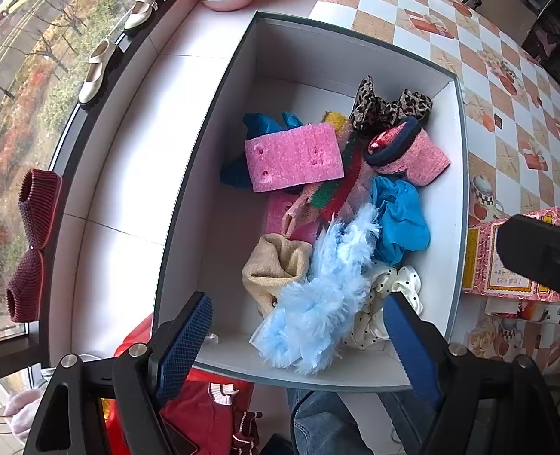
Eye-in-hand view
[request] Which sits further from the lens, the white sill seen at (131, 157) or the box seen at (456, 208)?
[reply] The white sill sits farther back.
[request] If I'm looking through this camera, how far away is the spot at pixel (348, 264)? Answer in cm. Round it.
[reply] It's about 18 centimetres away.
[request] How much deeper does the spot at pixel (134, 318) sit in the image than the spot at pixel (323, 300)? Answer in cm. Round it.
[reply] 60 centimetres, approximately.
